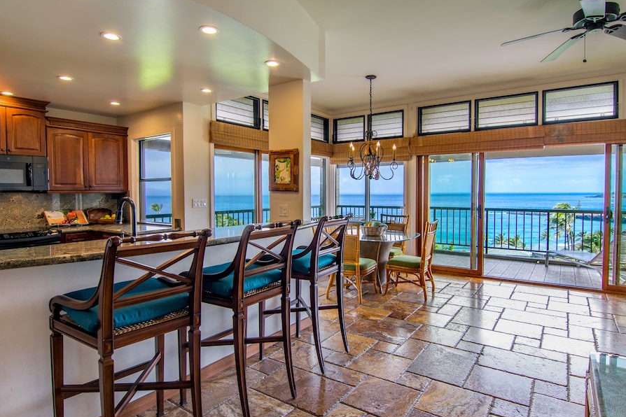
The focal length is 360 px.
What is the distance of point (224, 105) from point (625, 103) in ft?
16.4

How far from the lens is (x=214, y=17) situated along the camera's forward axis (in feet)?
7.13

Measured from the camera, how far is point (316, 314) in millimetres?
2523

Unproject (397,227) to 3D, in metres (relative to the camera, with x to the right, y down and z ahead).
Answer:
(1.25, 0.27, 5.22)

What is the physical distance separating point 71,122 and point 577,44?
18.8ft

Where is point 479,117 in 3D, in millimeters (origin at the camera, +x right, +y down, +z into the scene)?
(2467, -1342, 5231)

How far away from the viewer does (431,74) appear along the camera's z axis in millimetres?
4593

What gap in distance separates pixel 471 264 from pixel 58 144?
19.0ft

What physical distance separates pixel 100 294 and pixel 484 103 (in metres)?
5.42

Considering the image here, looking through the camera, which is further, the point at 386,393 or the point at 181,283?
the point at 386,393

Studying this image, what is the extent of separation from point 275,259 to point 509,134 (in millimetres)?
4184

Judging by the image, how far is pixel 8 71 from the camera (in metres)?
3.17

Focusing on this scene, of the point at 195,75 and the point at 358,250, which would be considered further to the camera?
the point at 358,250

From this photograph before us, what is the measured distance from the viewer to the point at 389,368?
2.57 metres

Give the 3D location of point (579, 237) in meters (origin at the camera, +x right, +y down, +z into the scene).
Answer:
(4.97, 0.54, 6.50)

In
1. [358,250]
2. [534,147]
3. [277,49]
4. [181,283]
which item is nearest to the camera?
[181,283]

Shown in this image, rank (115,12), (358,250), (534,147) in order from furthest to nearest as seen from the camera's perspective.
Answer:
(534,147), (358,250), (115,12)

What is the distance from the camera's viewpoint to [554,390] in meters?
2.24

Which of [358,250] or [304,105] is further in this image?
[358,250]

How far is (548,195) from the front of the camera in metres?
10.1

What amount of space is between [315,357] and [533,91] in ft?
15.1

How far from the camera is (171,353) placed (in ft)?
7.50

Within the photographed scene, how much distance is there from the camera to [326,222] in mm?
2525
